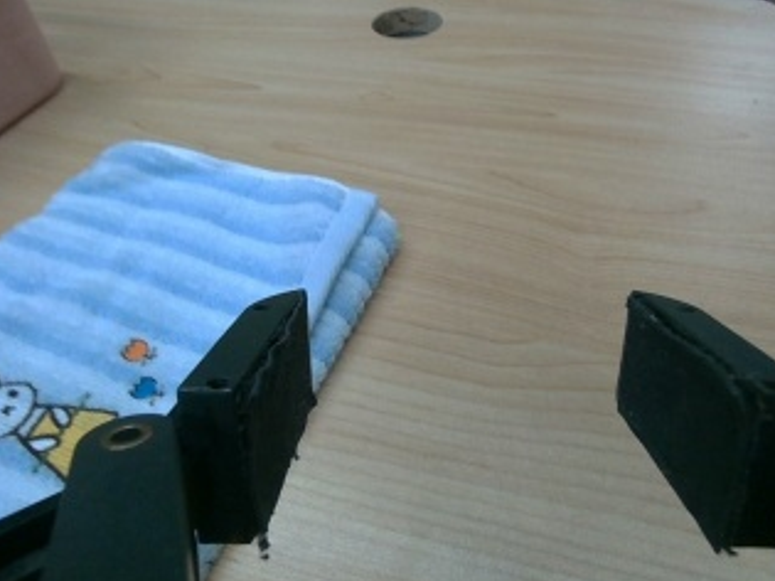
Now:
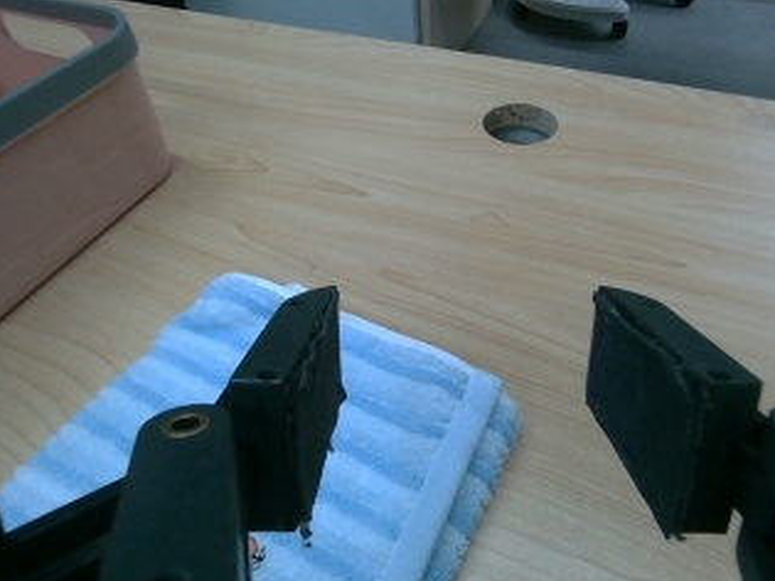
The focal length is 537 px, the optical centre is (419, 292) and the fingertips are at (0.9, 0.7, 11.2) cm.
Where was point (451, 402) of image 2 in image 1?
[329, 213]
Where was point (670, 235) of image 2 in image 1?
[543, 94]
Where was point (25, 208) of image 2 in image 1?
out of view
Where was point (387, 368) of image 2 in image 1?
[272, 201]
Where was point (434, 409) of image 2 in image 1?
[312, 219]
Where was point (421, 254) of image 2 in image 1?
[311, 128]
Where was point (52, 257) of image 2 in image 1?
out of view
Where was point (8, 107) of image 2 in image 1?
out of view
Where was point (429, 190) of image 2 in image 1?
[319, 80]
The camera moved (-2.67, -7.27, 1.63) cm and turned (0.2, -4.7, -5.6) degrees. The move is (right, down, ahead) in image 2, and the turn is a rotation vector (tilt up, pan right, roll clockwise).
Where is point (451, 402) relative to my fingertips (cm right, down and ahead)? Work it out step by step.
Same point in image 1: (329, 213)
Lens distortion: small
With the camera's turn undone = (329, 213) rotated by (-0.2, 4.7, 5.6) degrees = (382, 209)
Disparity in y = 209 - 402 = -193 px
Pixels from centre = 209 - 292 = -83 px
Depth = (focal length * move down - pixels from centre * move ahead) / disparity = (537 * (-7.27) - (-83) * 1.63) / (-193) = (-3903.99 - (-135.29)) / (-193) = -3768.7 / (-193) = 19.5 cm
Right of the camera = (x - centre x) * depth / focal length = (451 - 419) * 19.5 / 537 = 1.2 cm
Down from the camera = (y - centre y) * depth / focal length = (402 - 292) * 19.5 / 537 = 4.0 cm
Offset = (right, down, depth) - fingertips = (1.2, 4.0, 19.5) - (0.9, 0.7, 11.2) = (0.3, 3.3, 8.3) cm
If I closed now, would that point be between the fingertips? no
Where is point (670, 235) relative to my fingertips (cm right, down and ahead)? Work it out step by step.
Same point in image 1: (543, 94)
Lens distortion: small
With the camera's turn undone = (543, 94) rotated by (-0.2, 4.7, 5.6) degrees = (609, 107)
Disparity in y = 107 - 235 = -128 px
Pixels from centre = 107 - 292 = -185 px
Depth = (focal length * move down - pixels from centre * move ahead) / disparity = (537 * (-7.27) - (-185) * 1.63) / (-128) = (-3903.99 - (-301.55)) / (-128) = -3602.44 / (-128) = 28.1 cm
Right of the camera = (x - centre x) * depth / focal length = (670 - 419) * 28.1 / 537 = 13.1 cm
Down from the camera = (y - centre y) * depth / focal length = (235 - 292) * 28.1 / 537 = -3.0 cm
Offset = (right, down, depth) - fingertips = (13.1, -3.0, 28.1) - (0.9, 0.7, 11.2) = (12.2, -3.7, 16.9) cm
If I closed now, would that point be between the fingertips? no
